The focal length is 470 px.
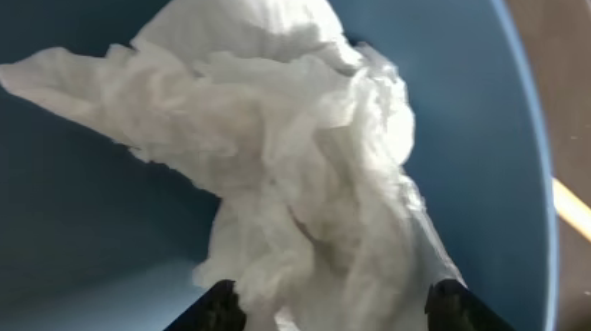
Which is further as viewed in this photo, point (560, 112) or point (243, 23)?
point (560, 112)

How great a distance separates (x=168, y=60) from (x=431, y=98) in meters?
0.049

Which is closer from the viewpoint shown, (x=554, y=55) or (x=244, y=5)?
(x=244, y=5)

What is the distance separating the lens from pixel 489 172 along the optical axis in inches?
3.25

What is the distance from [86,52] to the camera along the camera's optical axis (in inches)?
4.10

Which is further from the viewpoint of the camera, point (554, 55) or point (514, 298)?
point (554, 55)

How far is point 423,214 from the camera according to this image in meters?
0.092

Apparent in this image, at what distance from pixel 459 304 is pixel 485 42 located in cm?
4.5

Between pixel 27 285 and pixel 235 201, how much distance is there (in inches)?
2.04

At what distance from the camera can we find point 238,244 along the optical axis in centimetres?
10.1

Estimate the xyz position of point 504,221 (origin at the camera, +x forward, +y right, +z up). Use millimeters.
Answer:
(83, 38, -10)

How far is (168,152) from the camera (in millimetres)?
94

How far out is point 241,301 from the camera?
92 mm

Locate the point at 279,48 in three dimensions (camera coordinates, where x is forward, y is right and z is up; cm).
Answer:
(9.0, -0.3, 2.3)

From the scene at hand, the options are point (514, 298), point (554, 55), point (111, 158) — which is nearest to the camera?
point (514, 298)

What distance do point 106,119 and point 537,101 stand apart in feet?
0.257

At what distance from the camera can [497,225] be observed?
8.4 cm

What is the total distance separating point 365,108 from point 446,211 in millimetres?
27

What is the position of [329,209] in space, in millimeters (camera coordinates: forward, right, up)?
(92, 7, -9)

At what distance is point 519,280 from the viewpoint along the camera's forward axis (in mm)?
83

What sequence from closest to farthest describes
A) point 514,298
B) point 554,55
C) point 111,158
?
point 514,298 → point 111,158 → point 554,55

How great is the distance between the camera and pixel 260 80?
0.286ft

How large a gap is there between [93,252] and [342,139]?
2.55 inches
